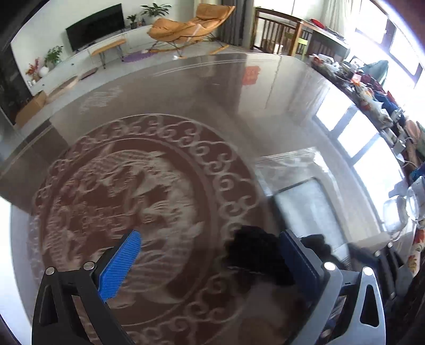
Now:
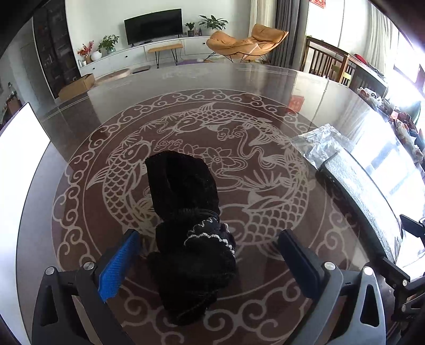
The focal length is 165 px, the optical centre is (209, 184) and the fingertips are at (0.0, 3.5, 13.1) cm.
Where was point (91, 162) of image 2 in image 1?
[40, 229]
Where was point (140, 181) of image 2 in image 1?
[70, 245]
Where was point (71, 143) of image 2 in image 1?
[24, 209]
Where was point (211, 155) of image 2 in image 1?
[105, 215]
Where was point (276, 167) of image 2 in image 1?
[156, 218]
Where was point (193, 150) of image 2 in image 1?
[93, 212]
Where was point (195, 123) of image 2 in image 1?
[94, 179]
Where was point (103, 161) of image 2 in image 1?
[45, 228]
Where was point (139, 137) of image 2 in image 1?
[60, 202]
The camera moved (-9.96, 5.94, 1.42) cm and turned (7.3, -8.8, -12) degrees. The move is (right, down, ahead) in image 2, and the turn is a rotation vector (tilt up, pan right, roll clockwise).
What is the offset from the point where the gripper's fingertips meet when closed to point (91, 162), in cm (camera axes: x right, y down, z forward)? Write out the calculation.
Same point in image 1: (40, 229)
Lens distortion: too large to triangulate
Depth ≈ 14.8 cm
Right of the camera ≈ -13.0 cm
Down from the camera ≈ -2.5 cm
From the fingertips = (right, down, depth) - fingertips = (-13.0, -2.5, 14.8) - (0.0, 3.5, 13.1) = (-13.0, -6.0, 1.7) cm
Would the fingertips close on that exact spot? no
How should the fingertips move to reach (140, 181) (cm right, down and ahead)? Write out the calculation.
Same point in image 1: (70, 245)
Lens distortion: too large to triangulate
Depth ≈ 13.6 cm
Right of the camera ≈ -6.0 cm
Down from the camera ≈ -0.3 cm
From the fingertips = (right, down, depth) - fingertips = (-6.0, -0.3, 13.6) - (0.0, 3.5, 13.1) = (-6.0, -3.8, 0.5) cm
Would the fingertips close on that exact spot? no
